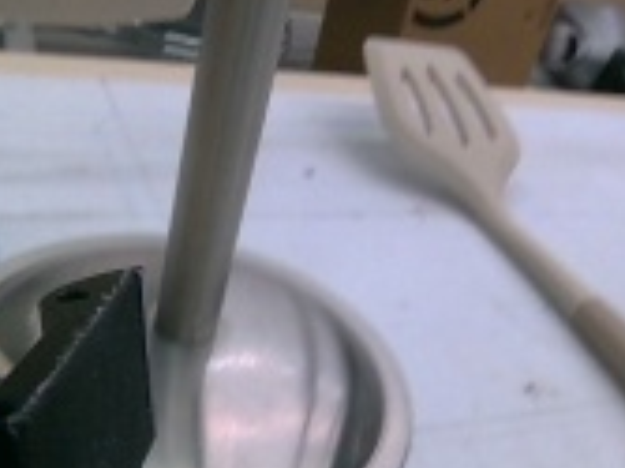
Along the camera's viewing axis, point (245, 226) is 0.335 m out.
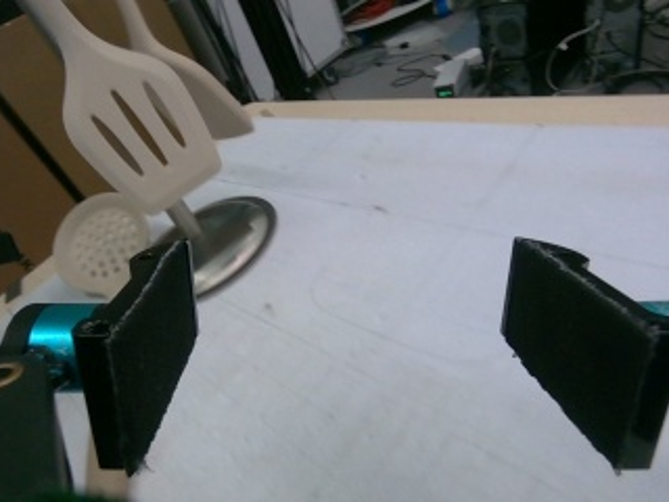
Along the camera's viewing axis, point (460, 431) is 0.216 m out.
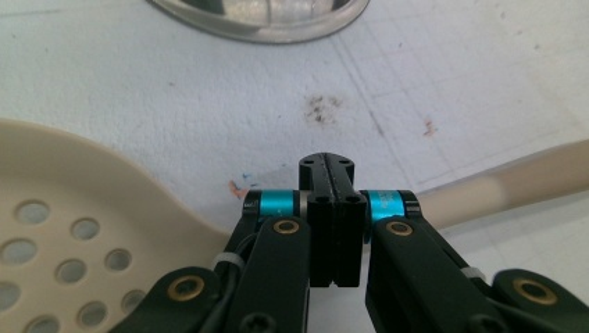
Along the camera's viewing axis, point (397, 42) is 0.171 m out.
